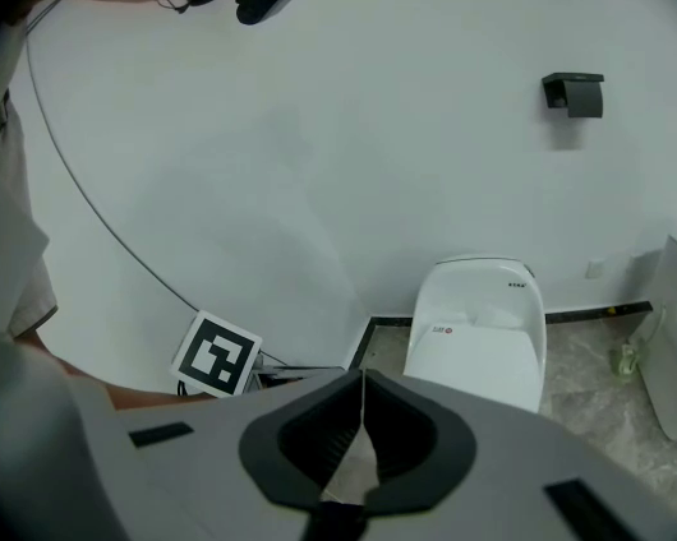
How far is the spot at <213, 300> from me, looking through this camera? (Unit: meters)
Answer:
0.562 meters
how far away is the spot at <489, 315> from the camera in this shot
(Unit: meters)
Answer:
0.480 meters
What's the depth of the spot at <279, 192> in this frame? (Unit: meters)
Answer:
0.819 meters
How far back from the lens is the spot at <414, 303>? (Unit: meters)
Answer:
1.015 meters
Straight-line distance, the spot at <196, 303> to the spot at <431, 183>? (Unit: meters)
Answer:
0.880 meters
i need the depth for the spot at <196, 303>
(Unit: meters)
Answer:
0.516 meters
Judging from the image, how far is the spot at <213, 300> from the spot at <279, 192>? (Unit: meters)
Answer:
0.523 meters
